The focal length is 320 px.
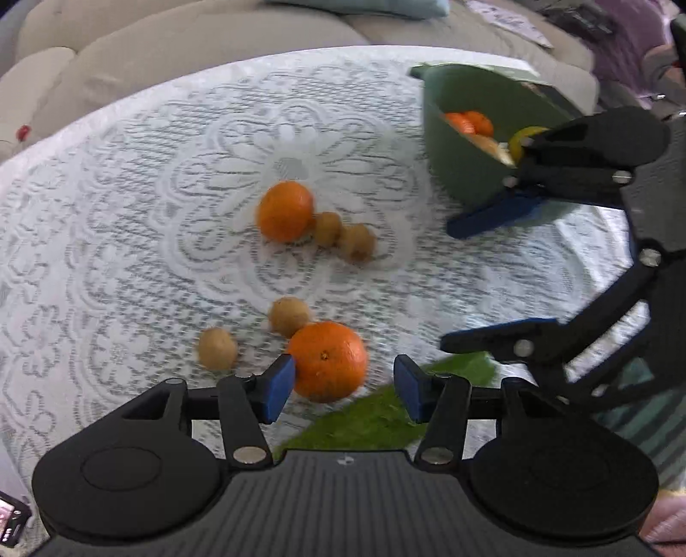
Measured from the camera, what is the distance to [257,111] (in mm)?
310

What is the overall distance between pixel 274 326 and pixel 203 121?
26.3cm

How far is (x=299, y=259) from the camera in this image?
0.230 m

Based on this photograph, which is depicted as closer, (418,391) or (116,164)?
(418,391)

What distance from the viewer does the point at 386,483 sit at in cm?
4.9

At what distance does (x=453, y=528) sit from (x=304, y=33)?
2.146 feet

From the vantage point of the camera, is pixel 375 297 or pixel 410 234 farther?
pixel 410 234

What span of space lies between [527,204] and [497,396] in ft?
0.312

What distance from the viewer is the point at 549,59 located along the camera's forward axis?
26.16 inches

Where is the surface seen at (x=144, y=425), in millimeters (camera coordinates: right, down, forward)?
(-48, 34, 61)

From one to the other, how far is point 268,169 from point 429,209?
146 mm

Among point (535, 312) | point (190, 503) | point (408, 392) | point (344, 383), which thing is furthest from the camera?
point (535, 312)

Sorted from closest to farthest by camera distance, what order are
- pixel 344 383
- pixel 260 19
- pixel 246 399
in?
pixel 246 399
pixel 344 383
pixel 260 19

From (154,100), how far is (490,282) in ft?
1.490

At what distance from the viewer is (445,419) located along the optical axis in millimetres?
78

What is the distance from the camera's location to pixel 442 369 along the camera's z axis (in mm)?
173

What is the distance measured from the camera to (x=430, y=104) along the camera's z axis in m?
0.209

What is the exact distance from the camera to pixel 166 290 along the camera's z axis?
209 mm

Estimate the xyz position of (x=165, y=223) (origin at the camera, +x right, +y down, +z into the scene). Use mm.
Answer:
(-149, -53, 234)

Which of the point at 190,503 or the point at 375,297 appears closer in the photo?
the point at 190,503

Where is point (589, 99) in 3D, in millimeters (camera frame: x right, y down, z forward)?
(939, -716, 793)

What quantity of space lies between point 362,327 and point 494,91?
11.79 inches

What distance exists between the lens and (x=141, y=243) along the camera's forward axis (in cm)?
22.4
